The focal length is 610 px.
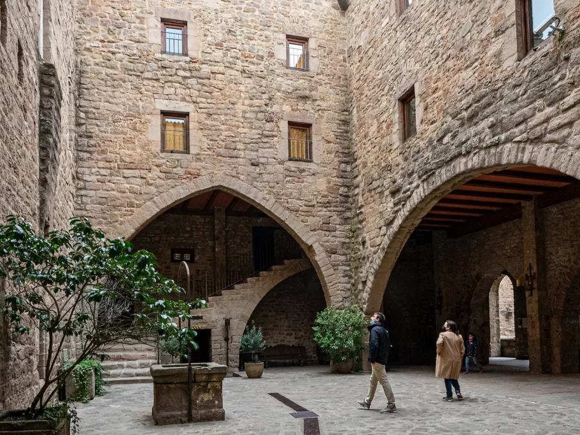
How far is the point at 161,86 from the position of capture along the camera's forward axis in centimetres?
1213

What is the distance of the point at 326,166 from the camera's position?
13028mm

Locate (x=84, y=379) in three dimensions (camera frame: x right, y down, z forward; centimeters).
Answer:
(-291, 230, 870)

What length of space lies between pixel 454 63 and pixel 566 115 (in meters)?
2.81

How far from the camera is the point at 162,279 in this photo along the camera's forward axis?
5825 millimetres

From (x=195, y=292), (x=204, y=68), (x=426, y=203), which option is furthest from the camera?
(x=195, y=292)

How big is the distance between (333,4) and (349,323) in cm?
692

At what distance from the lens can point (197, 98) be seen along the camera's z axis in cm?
1230

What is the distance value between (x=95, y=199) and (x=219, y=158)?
8.28ft

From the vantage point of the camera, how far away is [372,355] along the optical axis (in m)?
7.11

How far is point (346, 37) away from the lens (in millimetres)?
13523

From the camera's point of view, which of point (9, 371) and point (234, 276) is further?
point (234, 276)

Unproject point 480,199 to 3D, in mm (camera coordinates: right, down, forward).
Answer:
(3678, -356, 11834)

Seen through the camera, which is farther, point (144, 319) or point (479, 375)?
point (479, 375)

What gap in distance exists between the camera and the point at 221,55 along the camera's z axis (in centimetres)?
1254

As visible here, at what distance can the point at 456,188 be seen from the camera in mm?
10290

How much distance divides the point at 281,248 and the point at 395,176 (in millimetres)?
6668

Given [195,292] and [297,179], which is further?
[195,292]

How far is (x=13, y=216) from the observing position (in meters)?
5.10

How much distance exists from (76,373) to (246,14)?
7.94 meters

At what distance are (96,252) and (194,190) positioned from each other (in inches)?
258

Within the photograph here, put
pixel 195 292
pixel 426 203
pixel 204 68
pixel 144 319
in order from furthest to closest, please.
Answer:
pixel 195 292 → pixel 204 68 → pixel 426 203 → pixel 144 319

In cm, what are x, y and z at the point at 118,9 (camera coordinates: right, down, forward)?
(-338, -409, 1203)
